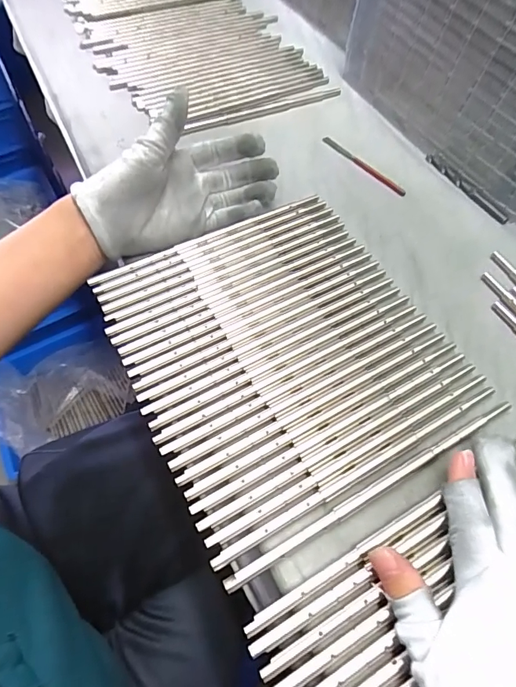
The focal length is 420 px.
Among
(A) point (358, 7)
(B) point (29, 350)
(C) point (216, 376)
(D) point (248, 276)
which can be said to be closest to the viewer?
(C) point (216, 376)

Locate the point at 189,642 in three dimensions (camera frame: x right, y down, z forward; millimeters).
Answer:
(-53, 230, 321)

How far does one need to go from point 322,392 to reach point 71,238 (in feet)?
0.72

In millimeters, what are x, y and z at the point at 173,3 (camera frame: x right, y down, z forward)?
(-108, -435, 533)

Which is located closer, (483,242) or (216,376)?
(216,376)

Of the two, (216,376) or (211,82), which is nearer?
(216,376)

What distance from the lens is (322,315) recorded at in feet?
1.03

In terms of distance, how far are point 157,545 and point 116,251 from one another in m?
0.23

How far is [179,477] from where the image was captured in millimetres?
249

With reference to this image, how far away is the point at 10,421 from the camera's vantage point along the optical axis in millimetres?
852

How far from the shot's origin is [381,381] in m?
0.29

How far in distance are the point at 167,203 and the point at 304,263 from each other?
12.0cm

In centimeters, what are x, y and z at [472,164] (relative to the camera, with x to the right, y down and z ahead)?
(19.9, -16.7, 38.8)

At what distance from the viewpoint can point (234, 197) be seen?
1.183 feet

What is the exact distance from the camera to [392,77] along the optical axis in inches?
16.73

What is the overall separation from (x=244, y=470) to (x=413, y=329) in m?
0.16

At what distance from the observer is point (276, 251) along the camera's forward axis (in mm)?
345

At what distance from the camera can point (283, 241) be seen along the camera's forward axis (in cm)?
35.1

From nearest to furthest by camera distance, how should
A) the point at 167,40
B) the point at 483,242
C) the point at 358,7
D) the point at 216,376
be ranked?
the point at 216,376
the point at 483,242
the point at 358,7
the point at 167,40

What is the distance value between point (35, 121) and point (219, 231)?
3.799 feet

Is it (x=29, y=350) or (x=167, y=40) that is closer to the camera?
(x=167, y=40)

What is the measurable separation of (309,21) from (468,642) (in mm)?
684

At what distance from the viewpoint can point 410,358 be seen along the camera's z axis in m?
0.30
